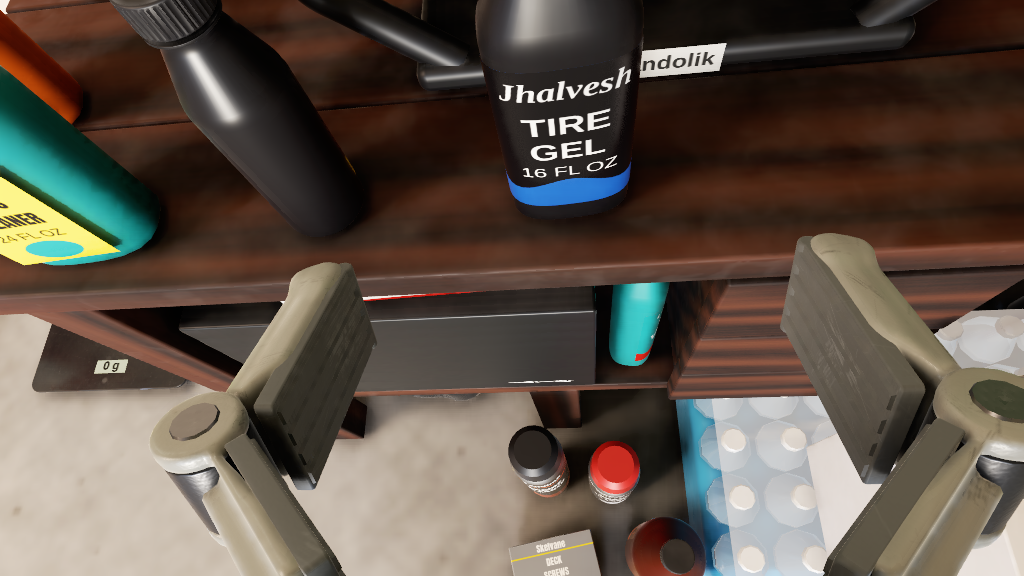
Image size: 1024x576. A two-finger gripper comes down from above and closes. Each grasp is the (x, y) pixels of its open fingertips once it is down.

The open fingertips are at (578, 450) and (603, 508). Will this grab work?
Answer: No

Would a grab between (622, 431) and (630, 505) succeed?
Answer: Yes

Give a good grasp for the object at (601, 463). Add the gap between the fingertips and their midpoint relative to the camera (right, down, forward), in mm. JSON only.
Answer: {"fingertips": [[584, 458], [644, 478]], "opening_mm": 77, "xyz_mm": [128, 226, 735]}

